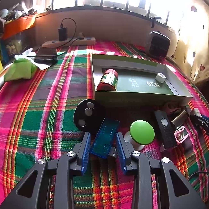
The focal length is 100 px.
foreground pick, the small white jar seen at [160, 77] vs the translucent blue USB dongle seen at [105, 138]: translucent blue USB dongle
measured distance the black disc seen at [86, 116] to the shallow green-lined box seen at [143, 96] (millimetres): 92
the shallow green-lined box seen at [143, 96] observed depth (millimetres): 150
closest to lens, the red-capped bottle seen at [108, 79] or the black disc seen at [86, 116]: black disc
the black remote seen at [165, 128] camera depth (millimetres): 124
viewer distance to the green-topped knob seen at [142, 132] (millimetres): 108
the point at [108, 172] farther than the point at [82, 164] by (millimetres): 34
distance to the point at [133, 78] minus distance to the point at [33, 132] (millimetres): 116
